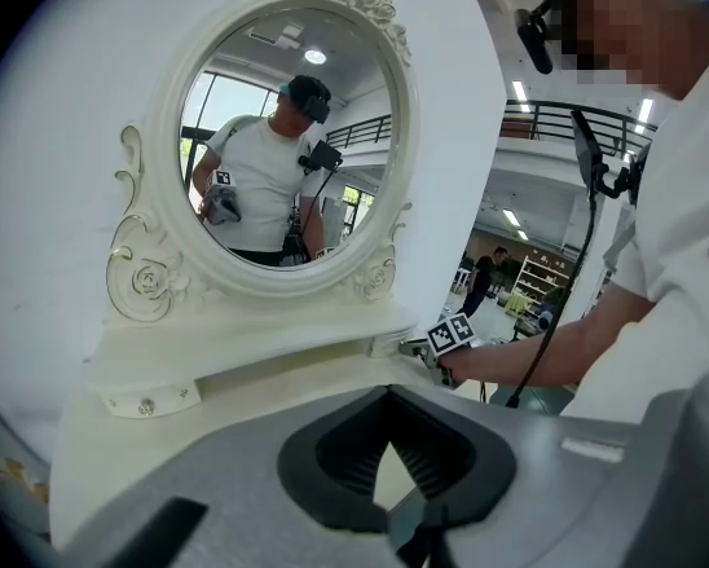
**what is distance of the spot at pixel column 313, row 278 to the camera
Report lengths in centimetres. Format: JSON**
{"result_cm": 44.3}

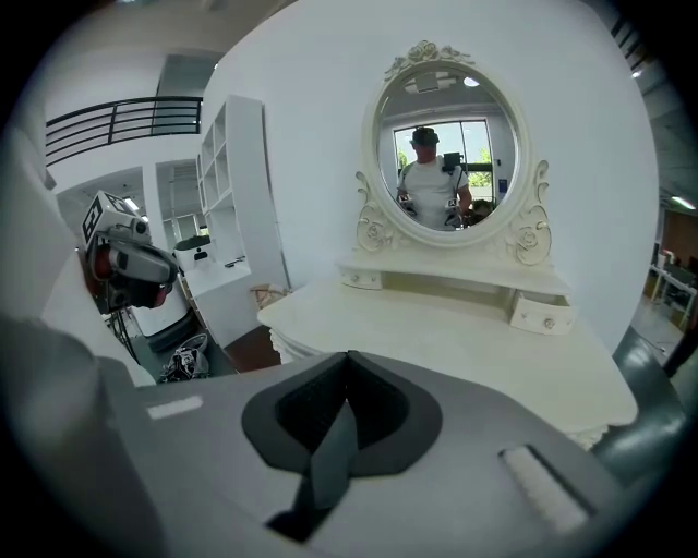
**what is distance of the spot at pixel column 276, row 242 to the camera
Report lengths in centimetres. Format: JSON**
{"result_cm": 108.2}

